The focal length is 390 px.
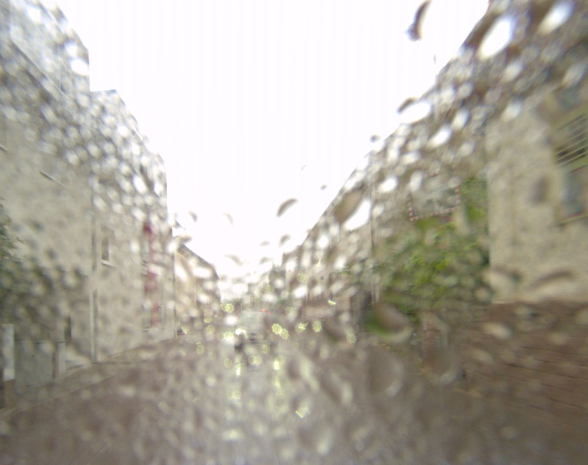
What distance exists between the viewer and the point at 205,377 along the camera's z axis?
8.95 meters

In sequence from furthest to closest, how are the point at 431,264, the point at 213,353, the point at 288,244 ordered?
the point at 288,244
the point at 213,353
the point at 431,264

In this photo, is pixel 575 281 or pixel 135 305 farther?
pixel 135 305

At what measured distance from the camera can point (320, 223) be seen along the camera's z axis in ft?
87.2

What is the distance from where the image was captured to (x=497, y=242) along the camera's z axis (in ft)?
18.8

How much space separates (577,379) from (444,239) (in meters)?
3.13

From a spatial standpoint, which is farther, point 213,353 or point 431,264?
point 213,353

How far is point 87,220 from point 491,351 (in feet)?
34.8

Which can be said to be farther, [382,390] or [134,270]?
[134,270]

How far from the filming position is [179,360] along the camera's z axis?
1175 centimetres

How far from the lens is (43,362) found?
8376mm

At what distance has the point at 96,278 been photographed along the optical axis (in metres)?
11.1

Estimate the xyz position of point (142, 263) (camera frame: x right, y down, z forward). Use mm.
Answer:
(-6771, 1318, 16413)

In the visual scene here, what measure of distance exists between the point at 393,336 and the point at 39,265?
1031cm

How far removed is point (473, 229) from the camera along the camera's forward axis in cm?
645

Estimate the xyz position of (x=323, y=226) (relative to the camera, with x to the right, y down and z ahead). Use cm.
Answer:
(166, -26, 2633)

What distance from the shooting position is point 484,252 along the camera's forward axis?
6.06m

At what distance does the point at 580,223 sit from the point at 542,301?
3.23 ft

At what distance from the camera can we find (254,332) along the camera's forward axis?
1492cm

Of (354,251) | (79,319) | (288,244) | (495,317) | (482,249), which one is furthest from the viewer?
(288,244)

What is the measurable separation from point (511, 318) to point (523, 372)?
68 centimetres

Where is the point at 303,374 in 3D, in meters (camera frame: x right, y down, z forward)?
(0.19, 3.43, 9.05)

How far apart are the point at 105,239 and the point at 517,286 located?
12.2 meters
